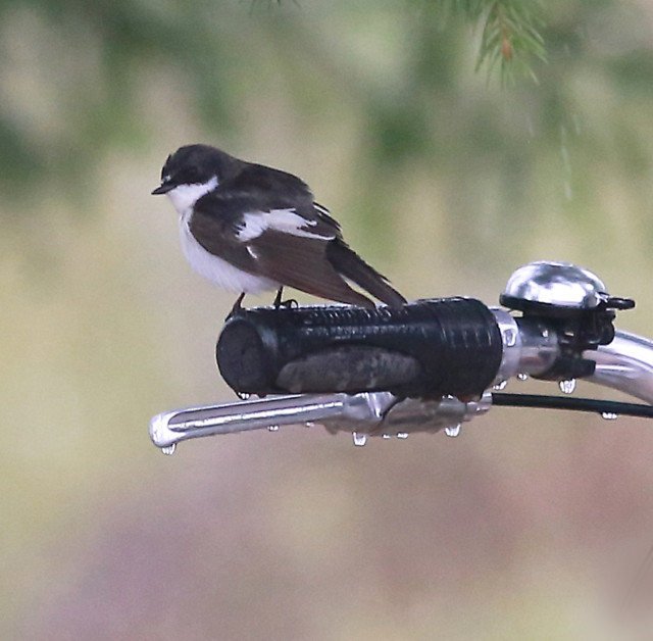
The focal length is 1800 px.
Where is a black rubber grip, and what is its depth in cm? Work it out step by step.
Location: (363, 349)
Endpoints: (216, 351), (502, 347)
Size in pixels = √((502 - 216)² + (351 - 347)²) = 286 px
Actual size ≈ 11.4 cm
Distance = focal length · actual size / size in pixels = 1800 · 11.4 / 286 = 71.7 cm
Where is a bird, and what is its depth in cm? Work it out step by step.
Location: (262, 232)
Endpoints: (162, 170), (395, 307)
Size in pixels = √((395 - 162)² + (307 - 170)²) = 270 px
Actual size ≈ 12.0 cm
Distance = focal length · actual size / size in pixels = 1800 · 12.0 / 270 = 80.0 cm
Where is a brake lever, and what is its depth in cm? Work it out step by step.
Location: (318, 412)
Endpoints: (150, 422), (490, 406)
Size in pixels = √((490 - 150)² + (422 - 406)²) = 340 px
Actual size ≈ 13.9 cm
Distance = focal length · actual size / size in pixels = 1800 · 13.9 / 340 = 73.6 cm
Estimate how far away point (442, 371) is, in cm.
73.2
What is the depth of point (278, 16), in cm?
89.3
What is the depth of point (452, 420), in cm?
76.4
